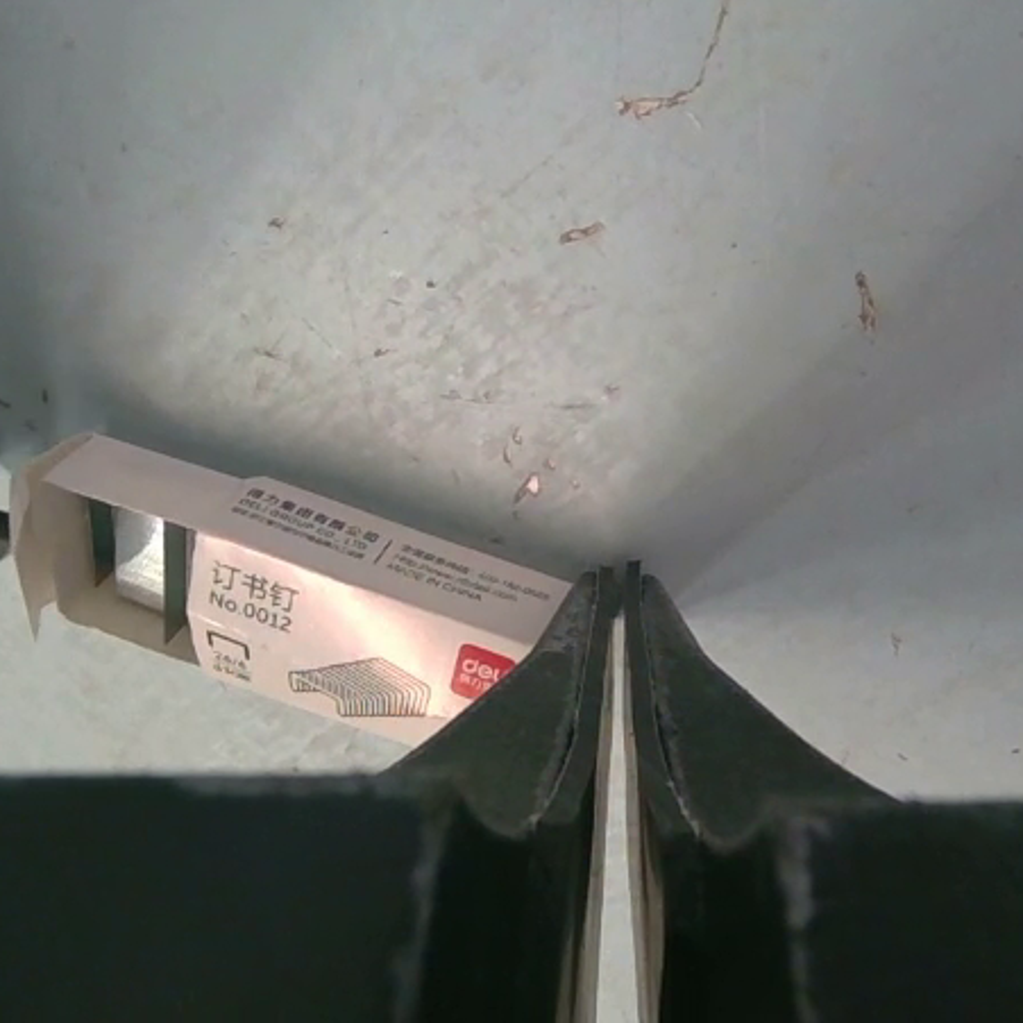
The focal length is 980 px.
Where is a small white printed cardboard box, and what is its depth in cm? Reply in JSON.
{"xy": [327, 609], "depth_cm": 14.0}
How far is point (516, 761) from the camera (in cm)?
7.8
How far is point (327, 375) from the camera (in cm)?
14.3
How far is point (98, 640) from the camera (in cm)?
17.8
